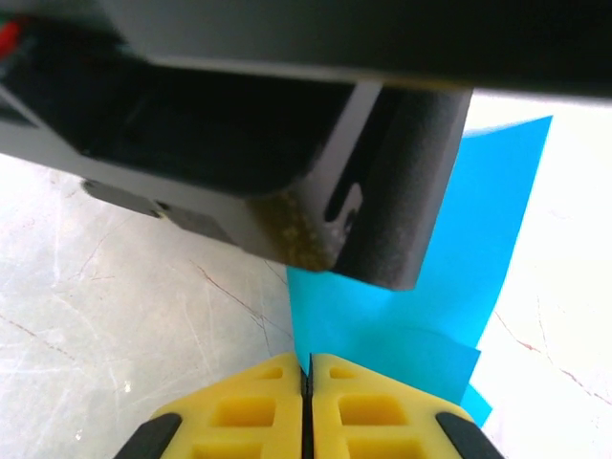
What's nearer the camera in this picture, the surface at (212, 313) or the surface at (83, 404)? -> the surface at (83, 404)
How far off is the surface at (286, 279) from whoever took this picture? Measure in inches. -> around 5.1 in
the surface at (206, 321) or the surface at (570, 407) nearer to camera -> the surface at (206, 321)
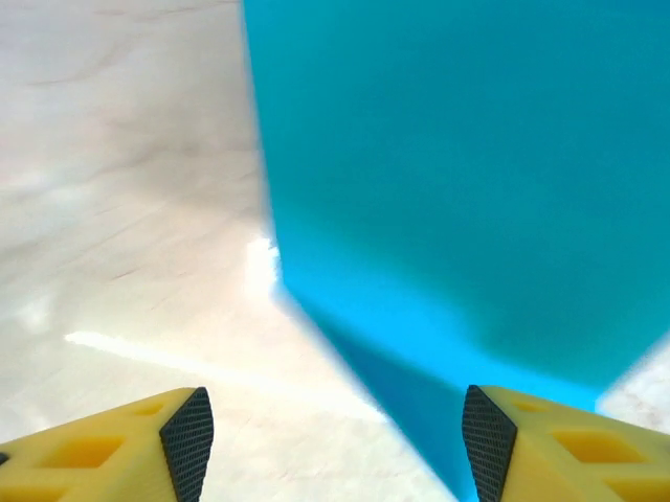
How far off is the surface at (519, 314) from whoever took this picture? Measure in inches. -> around 5.4 in
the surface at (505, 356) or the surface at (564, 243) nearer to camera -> the surface at (564, 243)
